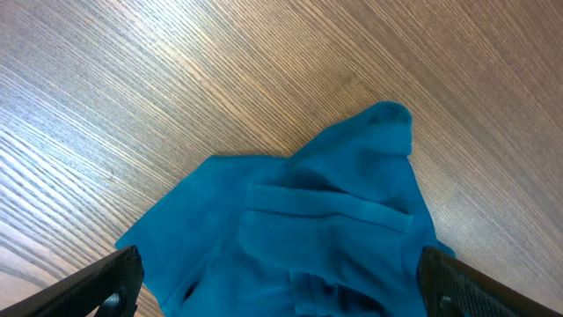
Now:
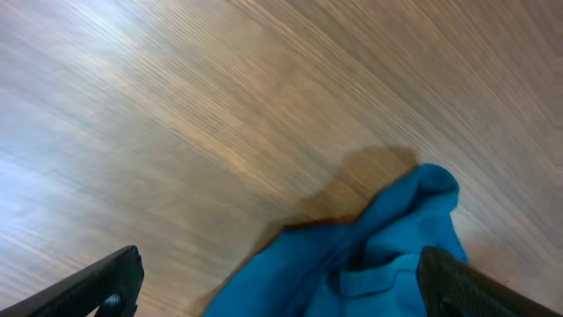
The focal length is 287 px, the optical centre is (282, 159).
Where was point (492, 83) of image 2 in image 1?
[550, 108]
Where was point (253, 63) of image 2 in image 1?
[316, 70]
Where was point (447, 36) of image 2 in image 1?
[506, 58]
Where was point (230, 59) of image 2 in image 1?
[296, 64]
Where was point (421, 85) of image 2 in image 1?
[474, 104]
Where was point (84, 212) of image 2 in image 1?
[154, 186]
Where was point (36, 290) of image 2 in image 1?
[107, 248]
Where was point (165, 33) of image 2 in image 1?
[243, 38]
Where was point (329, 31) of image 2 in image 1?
[389, 46]
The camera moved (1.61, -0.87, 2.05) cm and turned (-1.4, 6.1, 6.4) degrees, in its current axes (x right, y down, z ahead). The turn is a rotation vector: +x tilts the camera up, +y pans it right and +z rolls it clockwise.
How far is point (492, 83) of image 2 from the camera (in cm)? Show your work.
Same point in image 1: (550, 108)
Lens distortion: small
Corrected for the turn = (550, 108) rotated by (1.4, -6.1, -6.4) degrees = (492, 80)
Parallax in y = 80 − 83 = -3 px, too small to triangulate
Depth by eye ≈ 28.3 cm
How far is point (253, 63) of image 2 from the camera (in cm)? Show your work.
Same point in image 1: (316, 70)
Lens distortion: small
Corrected for the turn = (316, 70) rotated by (1.4, -6.1, -6.4) degrees = (275, 61)
Parallax in x = 275 − 253 = 22 px
Pixels from centre = 275 − 282 = -7 px
Depth = (focal length × move right − pixels from centre × move ahead) / parallax = (287 × 1.61 − (-7) × 2.05) / 22 = (462.07 − (-14.35)) / 22 = 476.42 / 22 = 21.7 cm
